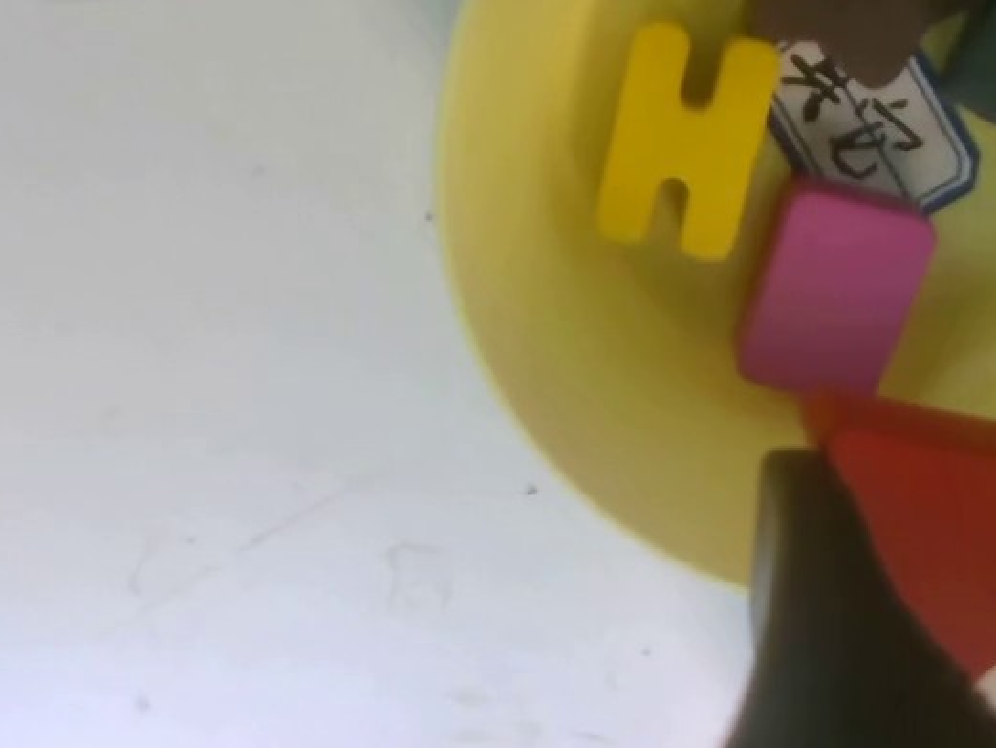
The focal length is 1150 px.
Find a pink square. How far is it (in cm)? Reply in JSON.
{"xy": [851, 249], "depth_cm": 17.8}
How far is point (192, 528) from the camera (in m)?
0.22
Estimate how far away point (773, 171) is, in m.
0.19
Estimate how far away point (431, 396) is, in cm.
20.8
